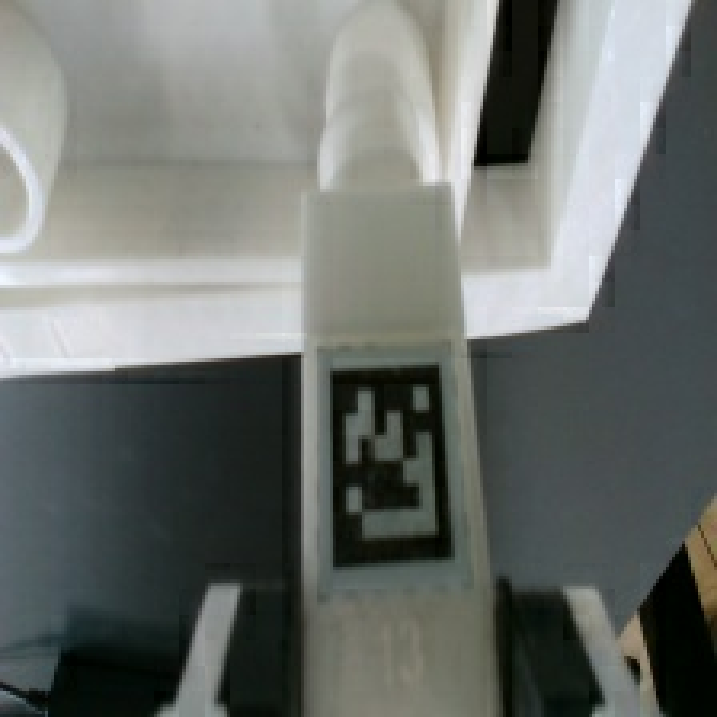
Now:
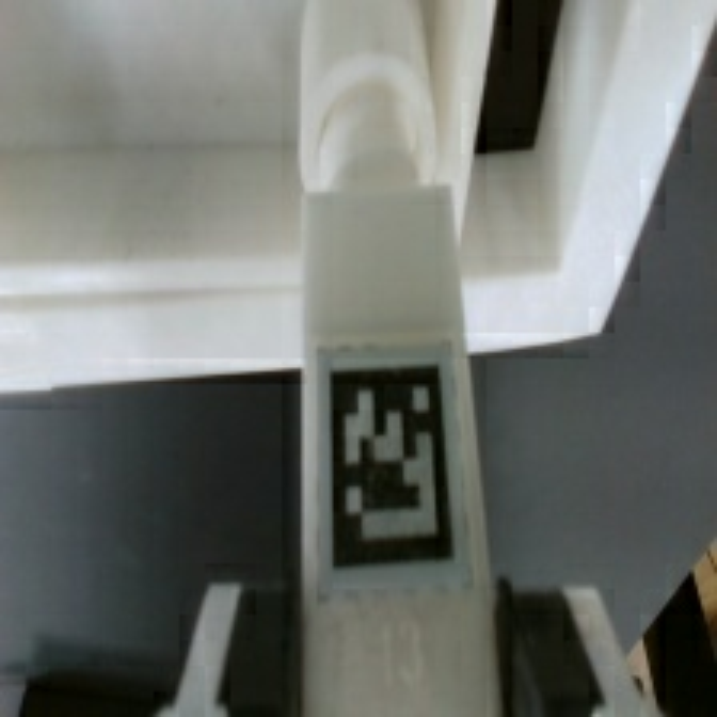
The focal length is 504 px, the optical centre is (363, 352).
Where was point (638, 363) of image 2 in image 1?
[627, 351]
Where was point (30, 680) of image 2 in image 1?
[63, 652]
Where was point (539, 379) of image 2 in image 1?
[536, 365]
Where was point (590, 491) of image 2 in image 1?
[585, 471]
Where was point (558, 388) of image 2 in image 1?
[554, 374]
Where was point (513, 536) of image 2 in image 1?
[514, 514]
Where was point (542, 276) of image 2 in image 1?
[535, 271]
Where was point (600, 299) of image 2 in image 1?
[586, 291]
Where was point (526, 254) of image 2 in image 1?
[521, 252]
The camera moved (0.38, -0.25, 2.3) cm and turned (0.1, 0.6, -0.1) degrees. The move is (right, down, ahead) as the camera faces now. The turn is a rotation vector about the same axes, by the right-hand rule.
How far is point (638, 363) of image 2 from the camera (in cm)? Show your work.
In image 1: (627, 351)
Lens distortion: small
With the camera's turn undone = (627, 351) rotated by (-0.1, -0.6, 0.1) degrees = (620, 352)
Disparity in x = 620 − 638 = -18 px
Pixels from centre = 620 − 363 = 257 px
Depth = (focal length × move right − pixels from centre × move ahead) / disparity = (504 × 0.38 − 257 × 2.3) / (-18) = (191.52 − 591.1) / (-18) = -399.58 / (-18) = 22.2 cm
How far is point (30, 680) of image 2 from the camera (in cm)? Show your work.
In image 1: (63, 652)
Lens distortion: small, but non-square pixels can throw off triangulation
Depth by eye ≈ 35.5 cm
